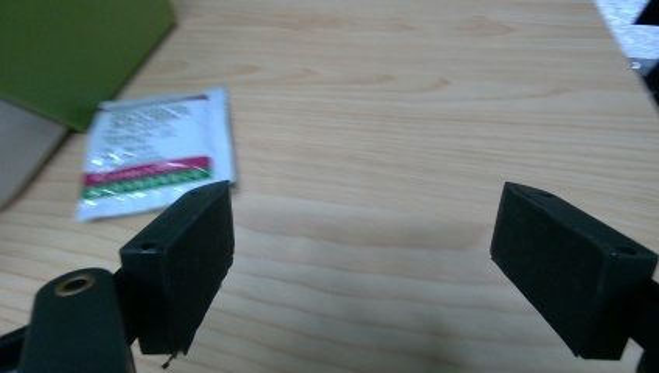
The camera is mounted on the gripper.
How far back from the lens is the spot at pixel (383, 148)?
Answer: 17.0 cm.
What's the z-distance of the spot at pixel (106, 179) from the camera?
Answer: 15.7 cm.
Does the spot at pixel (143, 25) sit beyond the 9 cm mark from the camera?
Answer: Yep.
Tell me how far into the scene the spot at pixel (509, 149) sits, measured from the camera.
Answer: 16.6 cm.
